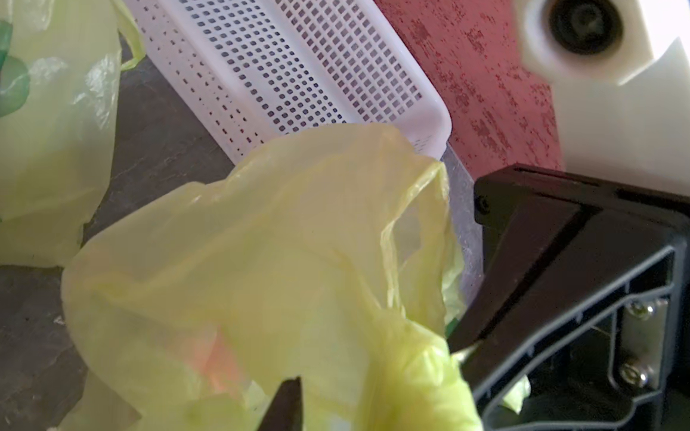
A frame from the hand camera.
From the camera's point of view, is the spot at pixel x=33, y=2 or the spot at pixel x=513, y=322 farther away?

The spot at pixel x=33, y=2.

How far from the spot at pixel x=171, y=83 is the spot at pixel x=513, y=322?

350mm.

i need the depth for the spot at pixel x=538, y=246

120mm.

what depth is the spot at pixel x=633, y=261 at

105mm.

